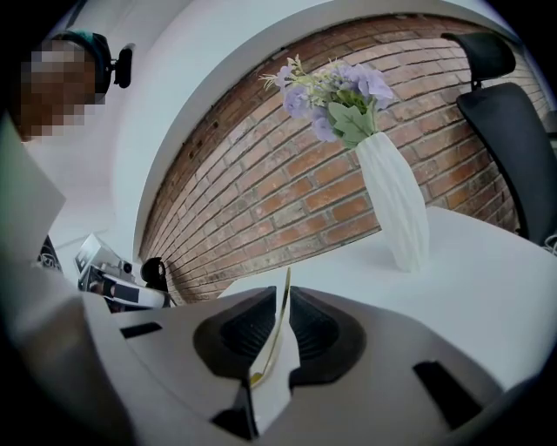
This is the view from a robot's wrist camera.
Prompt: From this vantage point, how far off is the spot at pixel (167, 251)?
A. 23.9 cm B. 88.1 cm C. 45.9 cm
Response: B. 88.1 cm

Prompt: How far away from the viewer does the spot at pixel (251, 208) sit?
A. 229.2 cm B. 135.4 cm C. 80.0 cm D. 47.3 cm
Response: D. 47.3 cm

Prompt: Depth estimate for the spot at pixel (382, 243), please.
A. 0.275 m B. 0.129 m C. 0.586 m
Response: A. 0.275 m

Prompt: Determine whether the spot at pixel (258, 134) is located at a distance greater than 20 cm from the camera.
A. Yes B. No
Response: A. Yes

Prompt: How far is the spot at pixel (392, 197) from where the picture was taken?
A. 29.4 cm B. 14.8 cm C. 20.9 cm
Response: B. 14.8 cm

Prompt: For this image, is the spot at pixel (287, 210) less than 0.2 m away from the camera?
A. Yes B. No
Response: B. No

